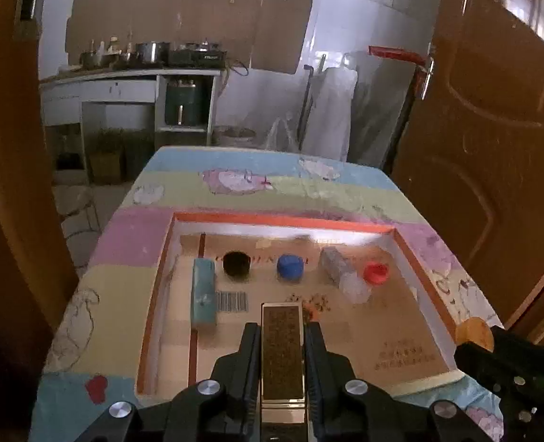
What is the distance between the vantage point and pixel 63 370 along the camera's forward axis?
176 millimetres

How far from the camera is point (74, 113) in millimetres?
1409

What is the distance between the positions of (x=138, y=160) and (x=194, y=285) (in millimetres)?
1751

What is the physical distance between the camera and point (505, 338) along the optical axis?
13.1cm

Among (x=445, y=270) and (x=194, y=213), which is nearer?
(x=194, y=213)

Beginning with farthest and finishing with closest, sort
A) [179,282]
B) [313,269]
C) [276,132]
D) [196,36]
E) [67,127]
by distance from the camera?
[196,36] > [67,127] > [276,132] > [313,269] > [179,282]

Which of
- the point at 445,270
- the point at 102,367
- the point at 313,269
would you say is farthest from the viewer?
the point at 445,270

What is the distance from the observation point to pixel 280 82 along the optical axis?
6.347 feet

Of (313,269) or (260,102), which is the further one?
(260,102)

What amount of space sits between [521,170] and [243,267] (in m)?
0.684

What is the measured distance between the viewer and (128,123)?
5.750 feet

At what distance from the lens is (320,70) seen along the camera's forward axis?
6.355ft

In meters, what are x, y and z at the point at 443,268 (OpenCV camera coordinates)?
(0.263, 0.067, 0.389)

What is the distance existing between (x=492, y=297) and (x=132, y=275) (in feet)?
2.511

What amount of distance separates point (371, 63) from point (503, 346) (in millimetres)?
2161

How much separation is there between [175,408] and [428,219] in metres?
1.014

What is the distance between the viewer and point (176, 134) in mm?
1656

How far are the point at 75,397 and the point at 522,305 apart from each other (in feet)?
2.607

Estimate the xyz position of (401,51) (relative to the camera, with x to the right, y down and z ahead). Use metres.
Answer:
(0.728, -1.018, 1.376)

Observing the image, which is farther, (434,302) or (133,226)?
(133,226)

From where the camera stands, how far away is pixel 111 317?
235 millimetres

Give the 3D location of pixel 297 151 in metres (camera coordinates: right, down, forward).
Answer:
(0.127, -0.355, 1.454)

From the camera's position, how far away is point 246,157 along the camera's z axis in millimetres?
612
